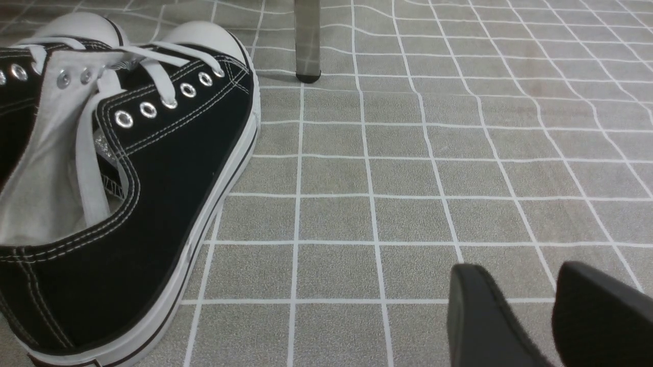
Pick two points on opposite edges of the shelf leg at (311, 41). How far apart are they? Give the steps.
Physical span ≈ 2.2 cm
Endpoints: (295, 41), (320, 41)
Span in pixels = 320 - 295 = 25 px
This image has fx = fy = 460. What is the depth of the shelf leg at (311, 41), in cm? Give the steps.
Distance = focal length · physical span / span in pixels = 460 · 2.2 / 25 = 40.5 cm
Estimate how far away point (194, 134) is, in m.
0.262
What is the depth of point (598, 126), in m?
0.388
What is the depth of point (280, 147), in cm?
35.7
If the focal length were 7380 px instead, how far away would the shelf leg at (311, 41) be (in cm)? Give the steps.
Distance = focal length · physical span / span in pixels = 7380 · 2.2 / 25 = 649.4 cm
